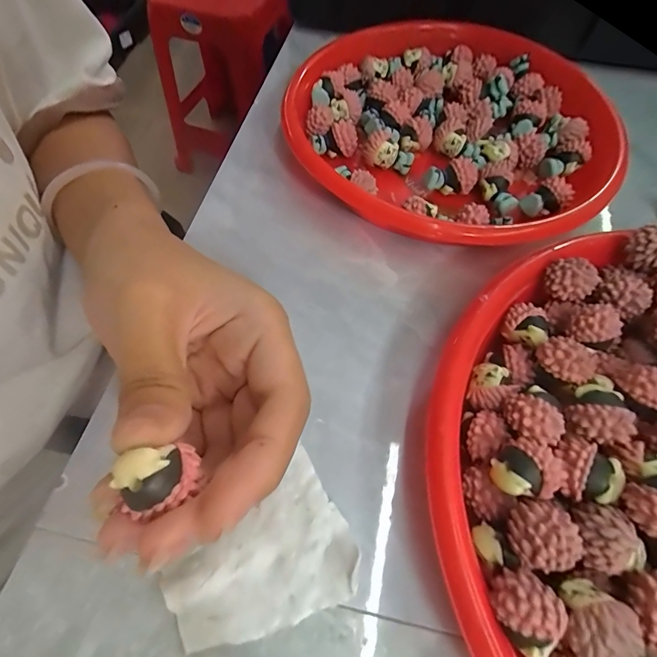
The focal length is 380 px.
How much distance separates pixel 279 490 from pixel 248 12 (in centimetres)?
124.6

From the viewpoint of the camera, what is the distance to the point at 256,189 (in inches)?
9.03

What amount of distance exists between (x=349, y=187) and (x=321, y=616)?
0.597 feet

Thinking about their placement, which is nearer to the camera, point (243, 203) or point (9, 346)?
point (9, 346)

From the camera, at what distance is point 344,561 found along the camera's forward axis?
0.139m

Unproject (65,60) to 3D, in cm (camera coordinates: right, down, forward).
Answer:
(-16.8, -17.1, 24.4)

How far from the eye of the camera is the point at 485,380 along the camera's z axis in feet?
0.506

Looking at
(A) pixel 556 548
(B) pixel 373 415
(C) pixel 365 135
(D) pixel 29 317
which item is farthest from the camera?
(C) pixel 365 135

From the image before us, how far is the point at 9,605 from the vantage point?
133 mm

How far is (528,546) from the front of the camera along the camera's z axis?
117 mm

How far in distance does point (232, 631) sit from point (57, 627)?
6.0 cm

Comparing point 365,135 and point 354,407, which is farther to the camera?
point 365,135

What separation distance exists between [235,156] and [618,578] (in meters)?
0.268

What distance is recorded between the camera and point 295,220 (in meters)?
0.219

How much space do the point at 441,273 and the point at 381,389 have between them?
7.7cm

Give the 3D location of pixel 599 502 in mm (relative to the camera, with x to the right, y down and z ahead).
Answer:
(89, 57, 126)

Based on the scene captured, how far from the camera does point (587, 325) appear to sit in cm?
15.5

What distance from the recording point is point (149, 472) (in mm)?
91

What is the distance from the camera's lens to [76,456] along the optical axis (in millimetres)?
158

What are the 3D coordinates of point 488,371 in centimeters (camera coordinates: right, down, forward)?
(6.5, 1.7, 15.5)

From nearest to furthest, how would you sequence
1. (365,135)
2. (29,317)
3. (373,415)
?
(373,415) → (29,317) → (365,135)

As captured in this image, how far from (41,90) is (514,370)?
1.038 ft

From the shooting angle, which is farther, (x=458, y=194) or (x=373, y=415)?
(x=458, y=194)
